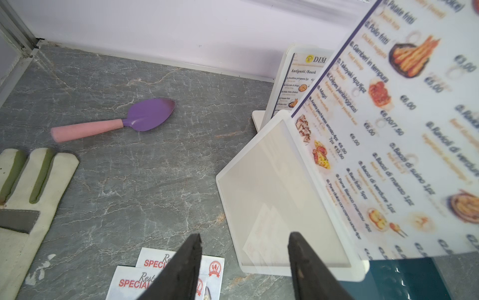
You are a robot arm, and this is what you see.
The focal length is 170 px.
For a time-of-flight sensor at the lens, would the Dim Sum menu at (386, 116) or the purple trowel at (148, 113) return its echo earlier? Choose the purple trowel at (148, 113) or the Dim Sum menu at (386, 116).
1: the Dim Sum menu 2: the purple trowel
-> 1
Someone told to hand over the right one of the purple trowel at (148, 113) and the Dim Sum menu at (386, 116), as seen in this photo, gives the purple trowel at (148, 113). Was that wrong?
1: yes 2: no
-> 1
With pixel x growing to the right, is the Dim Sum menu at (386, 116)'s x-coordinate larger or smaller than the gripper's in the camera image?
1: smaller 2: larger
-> 2
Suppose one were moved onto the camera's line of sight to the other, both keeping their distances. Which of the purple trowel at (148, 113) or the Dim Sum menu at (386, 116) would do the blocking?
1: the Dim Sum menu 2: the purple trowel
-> 1
